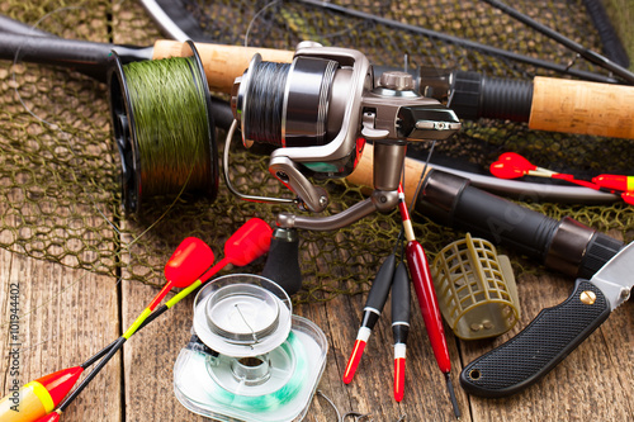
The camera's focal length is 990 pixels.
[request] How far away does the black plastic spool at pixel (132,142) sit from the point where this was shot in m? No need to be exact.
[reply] 0.58 m
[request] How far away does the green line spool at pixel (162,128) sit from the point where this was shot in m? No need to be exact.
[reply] 0.58 m
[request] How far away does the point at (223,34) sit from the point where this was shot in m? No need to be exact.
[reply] 0.73 m
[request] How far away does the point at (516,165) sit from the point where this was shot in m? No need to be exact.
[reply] 0.65 m
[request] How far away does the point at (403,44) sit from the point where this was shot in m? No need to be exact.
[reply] 0.73 m
